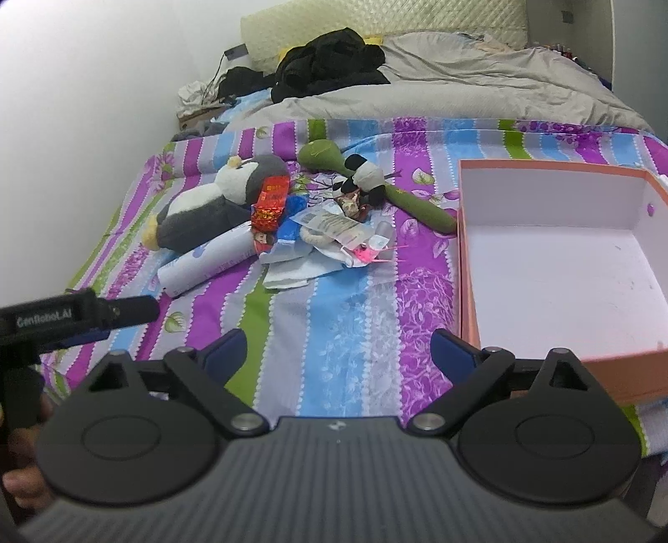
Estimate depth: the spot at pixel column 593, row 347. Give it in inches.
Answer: approximately 10.2 inches
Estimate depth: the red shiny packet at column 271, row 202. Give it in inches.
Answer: approximately 20.5 inches
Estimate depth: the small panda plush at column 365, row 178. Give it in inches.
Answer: approximately 20.6 inches
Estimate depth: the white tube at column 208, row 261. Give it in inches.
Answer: approximately 19.7 inches
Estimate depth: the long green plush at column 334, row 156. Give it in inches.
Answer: approximately 26.3 inches
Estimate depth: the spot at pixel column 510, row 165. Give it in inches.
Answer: approximately 14.7 inches
